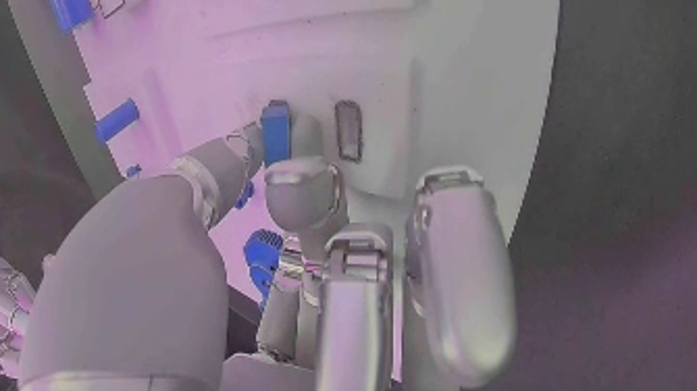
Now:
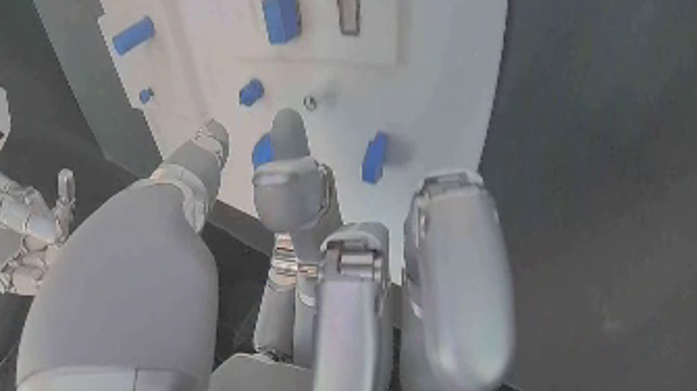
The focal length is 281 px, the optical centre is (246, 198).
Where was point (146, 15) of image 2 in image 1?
[130, 98]
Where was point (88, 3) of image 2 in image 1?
[75, 68]
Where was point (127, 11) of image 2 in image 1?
[112, 89]
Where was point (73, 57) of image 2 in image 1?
[65, 113]
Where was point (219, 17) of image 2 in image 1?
[205, 114]
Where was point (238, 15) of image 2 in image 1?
[225, 117]
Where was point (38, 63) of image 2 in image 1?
[34, 106]
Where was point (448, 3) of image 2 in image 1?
[468, 134]
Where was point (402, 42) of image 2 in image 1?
[411, 171]
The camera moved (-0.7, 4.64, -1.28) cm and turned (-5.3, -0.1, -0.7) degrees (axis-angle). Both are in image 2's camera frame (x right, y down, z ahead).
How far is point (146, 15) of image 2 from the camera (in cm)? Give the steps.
Match in image 1: (130, 98)
Lens distortion: too large to triangulate
Depth by eye ≈ 23.9 cm
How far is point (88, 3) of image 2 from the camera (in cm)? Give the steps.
Match in image 1: (75, 68)
Lens distortion: too large to triangulate
Depth by eye ≈ 32.7 cm
